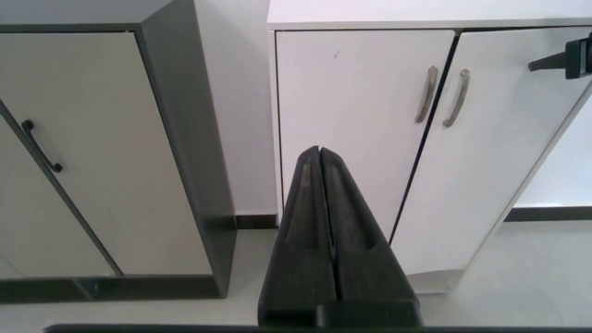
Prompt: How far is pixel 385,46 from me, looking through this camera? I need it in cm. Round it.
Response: 40 cm.

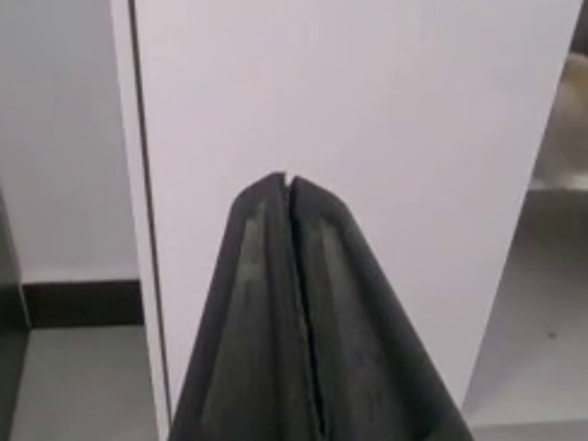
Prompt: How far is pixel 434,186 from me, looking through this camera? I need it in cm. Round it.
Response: 50 cm.

